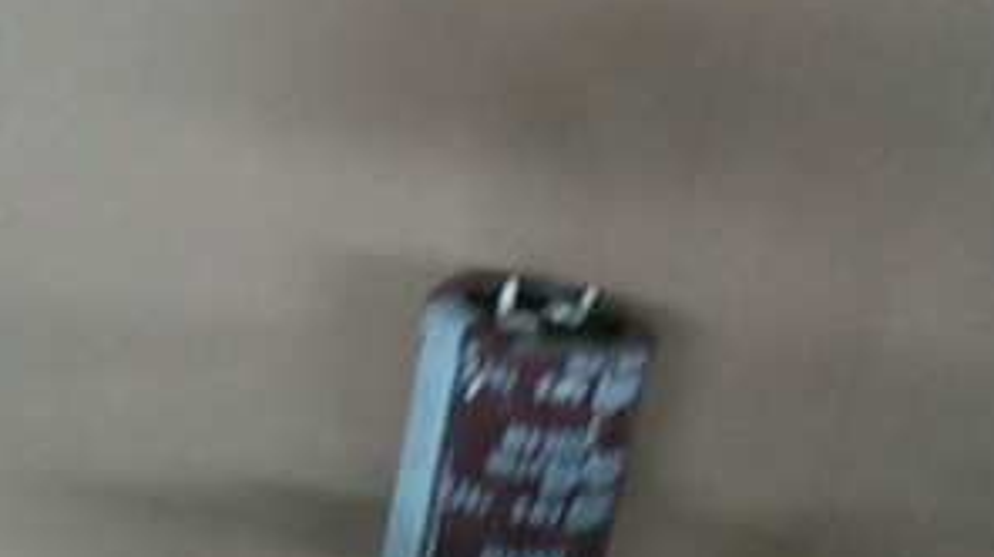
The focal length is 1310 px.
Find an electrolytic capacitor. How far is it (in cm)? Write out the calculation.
Location: (518, 474)
Edges: (400, 457), (617, 503)
Span in pixels = √((617 - 400)² + (503 - 457)²) = 222 px
Physical span ≈ 2.8 cm
Distance = focal length · physical span / span in pixels = 1310 · 2.8 / 222 = 16.5 cm
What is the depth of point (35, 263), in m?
0.182
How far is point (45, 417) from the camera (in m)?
0.187
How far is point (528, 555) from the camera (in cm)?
16.2
